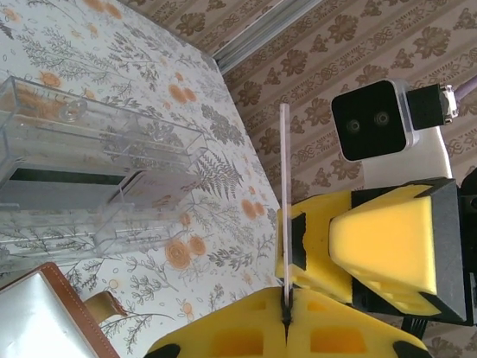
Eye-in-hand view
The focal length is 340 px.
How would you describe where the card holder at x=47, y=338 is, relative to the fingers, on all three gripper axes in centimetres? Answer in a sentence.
15.8 cm left, 12.1 cm down and 8.6 cm forward to get there.

